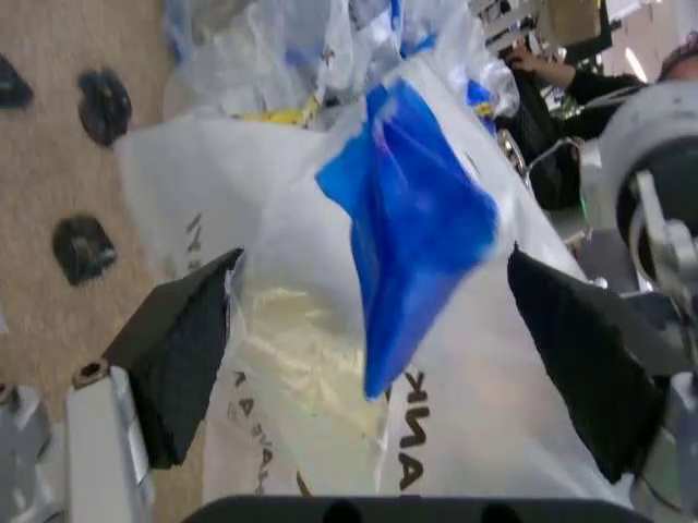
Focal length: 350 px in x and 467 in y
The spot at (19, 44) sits 37.8 cm from the camera.
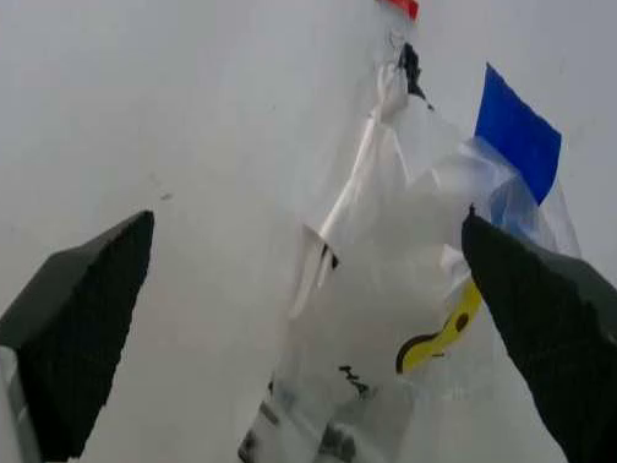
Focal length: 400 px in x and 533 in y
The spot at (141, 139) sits 43.5 cm from the camera.
